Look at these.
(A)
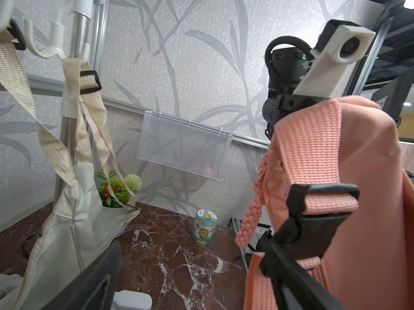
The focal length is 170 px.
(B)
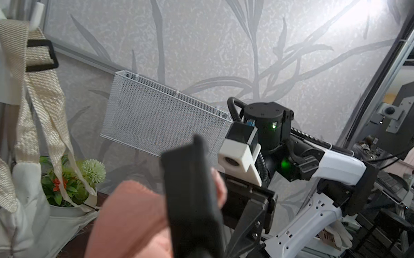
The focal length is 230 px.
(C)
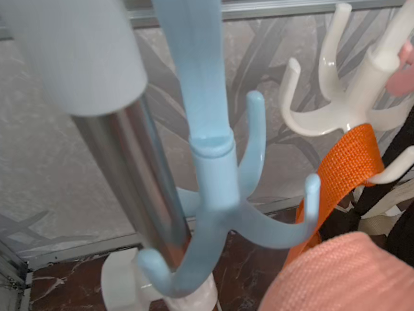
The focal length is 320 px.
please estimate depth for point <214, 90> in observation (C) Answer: 9.7 cm
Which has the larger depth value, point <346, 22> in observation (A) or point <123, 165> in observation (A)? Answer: point <123, 165> in observation (A)
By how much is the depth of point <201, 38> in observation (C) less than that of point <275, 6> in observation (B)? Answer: 62.5 cm
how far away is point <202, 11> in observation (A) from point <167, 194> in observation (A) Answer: 74.3 cm
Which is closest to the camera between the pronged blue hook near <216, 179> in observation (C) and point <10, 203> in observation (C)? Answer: the pronged blue hook near <216, 179> in observation (C)
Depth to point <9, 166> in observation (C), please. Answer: 53.2 cm
